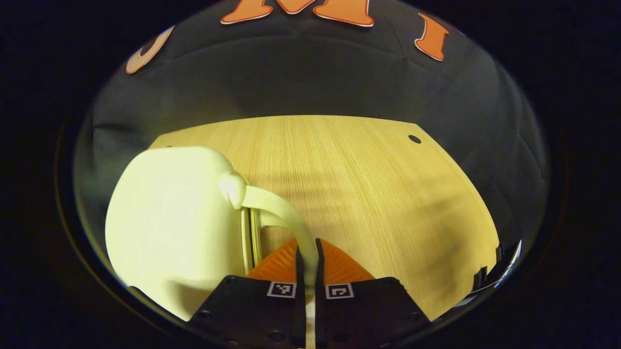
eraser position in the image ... No eraser in this image
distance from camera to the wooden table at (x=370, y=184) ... 29.5 centimeters
